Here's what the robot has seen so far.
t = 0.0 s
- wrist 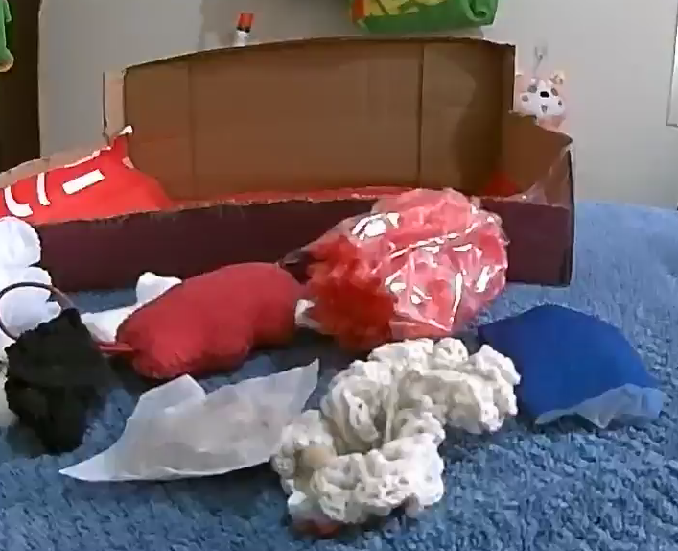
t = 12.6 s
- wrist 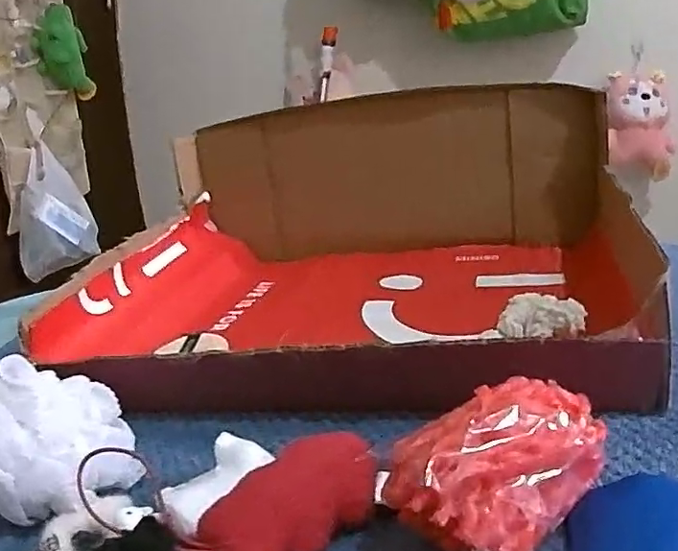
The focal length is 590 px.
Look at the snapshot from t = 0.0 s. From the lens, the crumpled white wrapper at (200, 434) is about 14.5 cm away.
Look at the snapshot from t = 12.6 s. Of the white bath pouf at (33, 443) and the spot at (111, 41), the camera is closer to the white bath pouf at (33, 443).
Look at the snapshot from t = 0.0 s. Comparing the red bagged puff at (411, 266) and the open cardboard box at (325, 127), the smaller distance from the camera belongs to the red bagged puff.
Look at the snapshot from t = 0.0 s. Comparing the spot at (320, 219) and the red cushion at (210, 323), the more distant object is the spot at (320, 219).
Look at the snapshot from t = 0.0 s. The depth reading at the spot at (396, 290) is 17.8 cm.
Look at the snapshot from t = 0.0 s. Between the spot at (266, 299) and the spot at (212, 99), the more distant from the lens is the spot at (212, 99).
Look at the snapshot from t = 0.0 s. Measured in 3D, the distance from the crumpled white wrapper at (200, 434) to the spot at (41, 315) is 13.7 cm.
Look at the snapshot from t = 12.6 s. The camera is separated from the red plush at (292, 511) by 18.6 cm.
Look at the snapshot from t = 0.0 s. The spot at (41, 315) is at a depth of 23.8 cm.
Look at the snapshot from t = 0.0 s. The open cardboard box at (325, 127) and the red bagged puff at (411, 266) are 35.8 cm apart.
